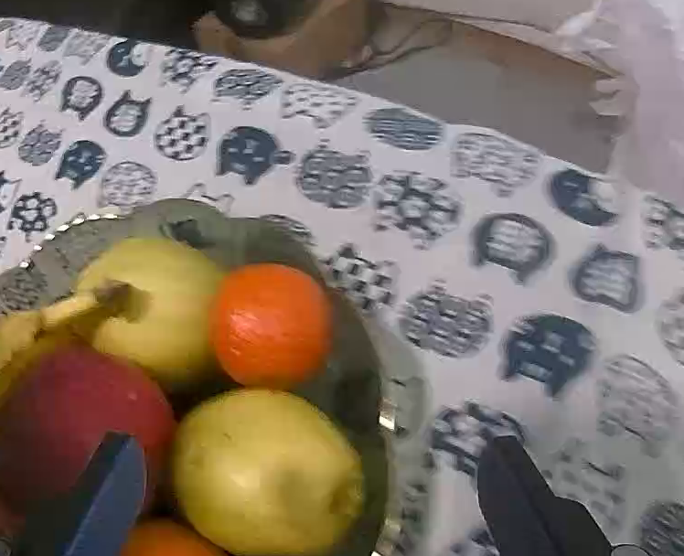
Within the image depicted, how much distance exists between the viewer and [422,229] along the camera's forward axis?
26.8 cm

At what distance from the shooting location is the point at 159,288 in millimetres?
219

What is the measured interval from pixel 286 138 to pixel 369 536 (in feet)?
0.689

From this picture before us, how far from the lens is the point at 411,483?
211mm

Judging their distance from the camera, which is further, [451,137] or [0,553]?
[451,137]

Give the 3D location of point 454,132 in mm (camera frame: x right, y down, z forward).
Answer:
(59, -76, 282)

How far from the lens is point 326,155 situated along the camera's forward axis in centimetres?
29.0

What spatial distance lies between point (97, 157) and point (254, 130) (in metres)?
0.116

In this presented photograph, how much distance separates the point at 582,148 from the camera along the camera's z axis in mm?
726

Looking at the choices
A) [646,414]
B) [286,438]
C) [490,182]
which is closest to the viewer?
[286,438]

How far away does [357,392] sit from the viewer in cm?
19.8

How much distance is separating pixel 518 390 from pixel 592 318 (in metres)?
0.044

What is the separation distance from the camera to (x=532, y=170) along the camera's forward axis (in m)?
0.263

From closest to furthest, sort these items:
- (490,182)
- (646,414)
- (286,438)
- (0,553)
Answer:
(0,553) < (286,438) < (646,414) < (490,182)

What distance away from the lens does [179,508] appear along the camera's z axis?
186 mm

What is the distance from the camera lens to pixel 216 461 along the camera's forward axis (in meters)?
0.178

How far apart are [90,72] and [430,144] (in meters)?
0.254

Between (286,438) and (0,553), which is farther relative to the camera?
(286,438)

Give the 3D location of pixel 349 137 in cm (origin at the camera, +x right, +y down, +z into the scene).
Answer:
(0.4, -7.3, 28.9)

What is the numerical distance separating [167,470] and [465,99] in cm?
73.7

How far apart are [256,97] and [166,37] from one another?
554 millimetres

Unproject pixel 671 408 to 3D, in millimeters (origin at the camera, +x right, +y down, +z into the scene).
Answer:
(141, 53, 206)

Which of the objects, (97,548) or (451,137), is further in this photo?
(451,137)
